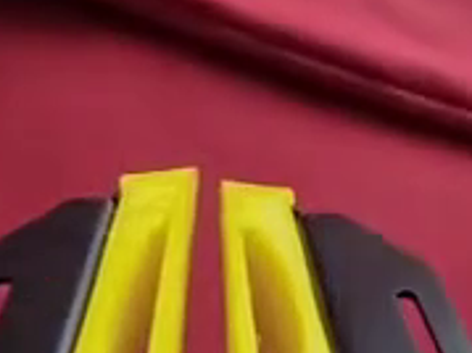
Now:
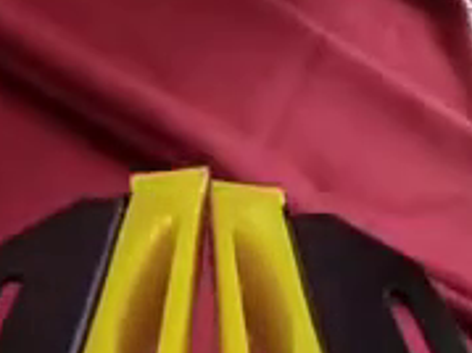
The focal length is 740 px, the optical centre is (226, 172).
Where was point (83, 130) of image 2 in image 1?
[289, 83]
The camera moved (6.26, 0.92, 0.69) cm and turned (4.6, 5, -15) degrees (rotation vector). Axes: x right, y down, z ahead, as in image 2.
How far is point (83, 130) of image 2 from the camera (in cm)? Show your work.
Match in image 1: (289, 83)
Lens distortion: small
Corrected for the turn = (289, 83) rotated by (-4.6, -5, 15) degrees = (238, 153)
Parallax in x = 238 - 83 = 155 px
Pixels from centre = 238 - 226 = 12 px
Depth = (focal length × move right - pixels from centre × move ahead) / parallax = (740 × 6.26 - 12 × 0.69) / 155 = (4632.4 - 8.28) / 155 = 4624.12 / 155 = 29.8 cm
